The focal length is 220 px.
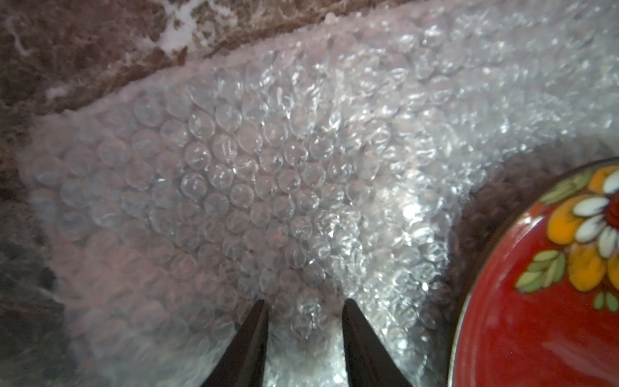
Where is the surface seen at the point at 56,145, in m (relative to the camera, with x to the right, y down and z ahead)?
(-0.103, -0.016, 0.090)

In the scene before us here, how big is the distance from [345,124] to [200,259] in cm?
8.5

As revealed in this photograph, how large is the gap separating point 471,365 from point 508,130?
0.103 m

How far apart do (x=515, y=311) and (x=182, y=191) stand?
160 millimetres

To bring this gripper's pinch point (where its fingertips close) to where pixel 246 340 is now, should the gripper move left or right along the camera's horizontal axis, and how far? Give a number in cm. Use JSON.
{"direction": "left", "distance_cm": 1.9}

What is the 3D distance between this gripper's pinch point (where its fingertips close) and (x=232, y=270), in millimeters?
36

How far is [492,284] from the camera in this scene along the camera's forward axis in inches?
3.79

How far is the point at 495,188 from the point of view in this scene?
10.4cm

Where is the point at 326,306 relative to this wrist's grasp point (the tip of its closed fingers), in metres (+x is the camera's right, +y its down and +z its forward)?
(0.010, 0.001, 0.005)

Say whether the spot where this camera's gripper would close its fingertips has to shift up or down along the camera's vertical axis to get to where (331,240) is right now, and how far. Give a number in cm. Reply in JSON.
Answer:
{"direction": "up", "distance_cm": 2.8}

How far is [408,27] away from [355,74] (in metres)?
0.032

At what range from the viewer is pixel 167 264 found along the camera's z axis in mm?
95

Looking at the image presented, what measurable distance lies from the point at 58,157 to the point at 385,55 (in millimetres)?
146

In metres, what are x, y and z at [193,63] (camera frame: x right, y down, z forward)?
(-0.048, -0.050, 0.094)

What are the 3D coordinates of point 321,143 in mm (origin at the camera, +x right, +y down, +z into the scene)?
(8, -18, 98)

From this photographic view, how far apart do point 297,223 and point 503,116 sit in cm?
10.8

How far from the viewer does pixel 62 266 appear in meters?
0.092

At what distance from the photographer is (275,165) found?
0.097m

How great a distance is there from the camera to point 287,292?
0.099 meters

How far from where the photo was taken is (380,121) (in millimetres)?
99

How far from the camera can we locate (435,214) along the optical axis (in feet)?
0.335

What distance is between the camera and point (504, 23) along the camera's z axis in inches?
4.02
